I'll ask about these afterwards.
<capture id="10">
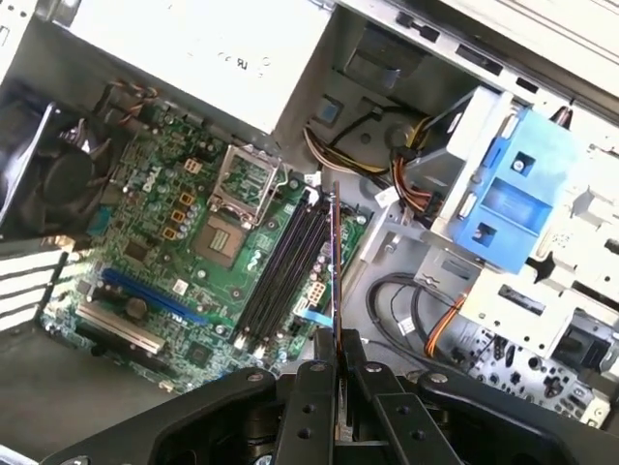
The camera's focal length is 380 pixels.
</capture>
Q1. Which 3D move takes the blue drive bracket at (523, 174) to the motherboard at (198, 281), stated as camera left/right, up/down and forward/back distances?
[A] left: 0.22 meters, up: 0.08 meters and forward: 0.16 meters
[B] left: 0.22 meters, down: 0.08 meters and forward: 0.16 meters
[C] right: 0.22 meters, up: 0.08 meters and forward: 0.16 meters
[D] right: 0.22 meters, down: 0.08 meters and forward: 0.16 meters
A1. [B]

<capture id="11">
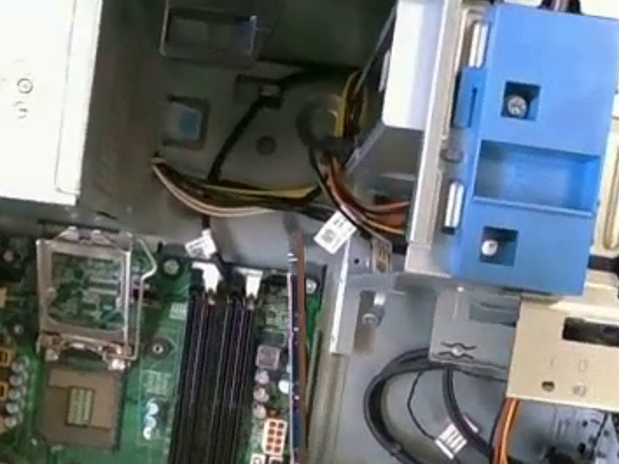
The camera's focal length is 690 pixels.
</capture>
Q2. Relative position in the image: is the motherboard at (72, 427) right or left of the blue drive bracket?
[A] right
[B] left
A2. [B]

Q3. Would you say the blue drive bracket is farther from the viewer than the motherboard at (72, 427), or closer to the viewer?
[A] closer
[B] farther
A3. [A]

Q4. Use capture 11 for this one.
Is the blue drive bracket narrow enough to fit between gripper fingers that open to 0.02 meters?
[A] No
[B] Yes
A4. [A]

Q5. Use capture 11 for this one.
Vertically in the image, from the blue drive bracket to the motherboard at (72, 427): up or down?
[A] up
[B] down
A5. [B]

